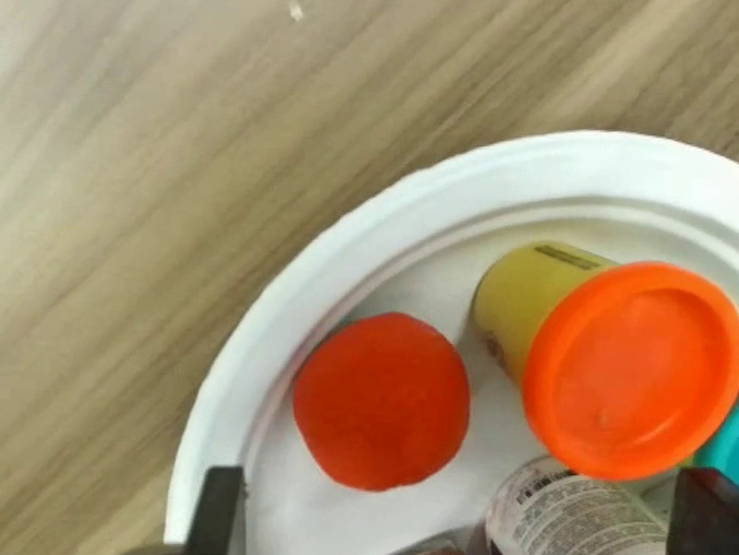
The real width of the orange plushie at pixel column 381, row 402 is roughly 46 millimeters.
The vector from the orange plushie at pixel column 381, row 402 to the white plate at pixel column 308, row 522 has a length of 59 millimeters.
